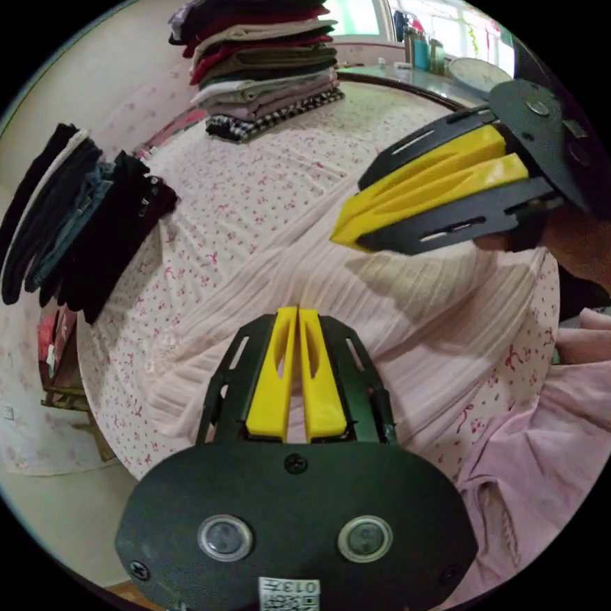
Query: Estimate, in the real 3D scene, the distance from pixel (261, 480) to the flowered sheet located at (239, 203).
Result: 347 millimeters
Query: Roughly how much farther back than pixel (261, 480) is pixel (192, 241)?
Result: 248 millimeters
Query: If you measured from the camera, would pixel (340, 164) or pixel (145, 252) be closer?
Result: pixel (340, 164)
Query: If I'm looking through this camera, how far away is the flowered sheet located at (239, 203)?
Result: 291 millimeters
